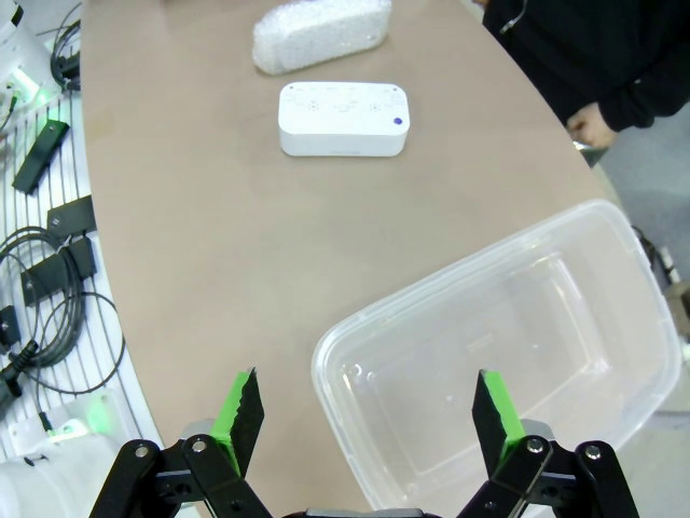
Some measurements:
The tub at 453,283 appears at a camera distance of 11.5 in.
The distance from the camera to the surface at 73,96 exceeds that to the white clock at 343,120 by 8.6 in.
The depth at the surface at 374,425 is 13.8 in.
The surface at 563,462 appears at a camera distance of 3.3 in.
